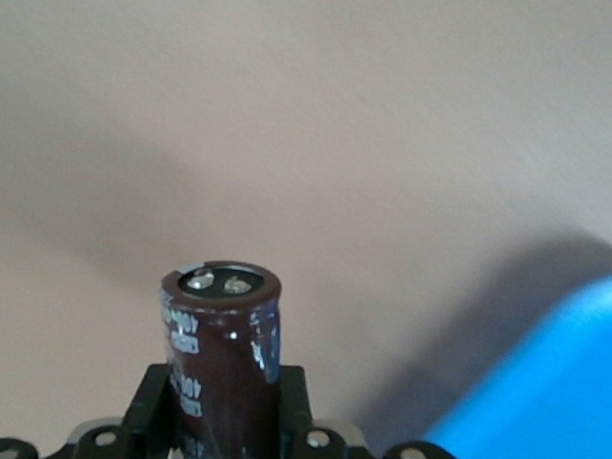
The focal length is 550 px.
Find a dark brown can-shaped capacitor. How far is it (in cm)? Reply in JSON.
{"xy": [219, 389], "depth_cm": 13.2}
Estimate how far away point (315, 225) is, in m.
0.233
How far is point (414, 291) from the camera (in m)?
0.235
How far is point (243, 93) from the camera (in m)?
0.223
